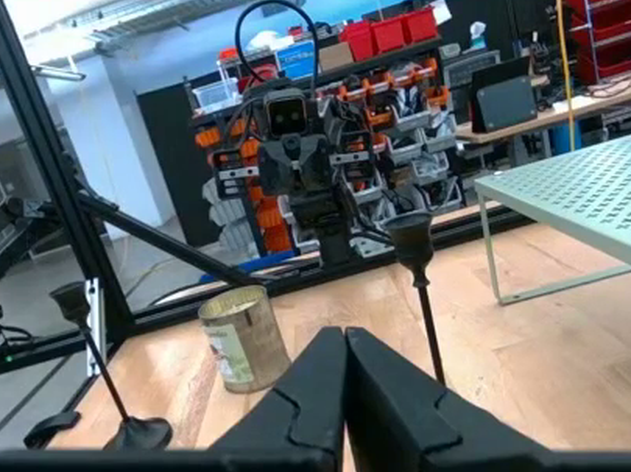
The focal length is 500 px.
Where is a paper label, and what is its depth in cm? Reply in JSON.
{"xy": [223, 340], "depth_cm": 50.2}
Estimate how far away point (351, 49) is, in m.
2.070
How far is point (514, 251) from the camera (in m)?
0.650
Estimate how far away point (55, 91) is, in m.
4.095
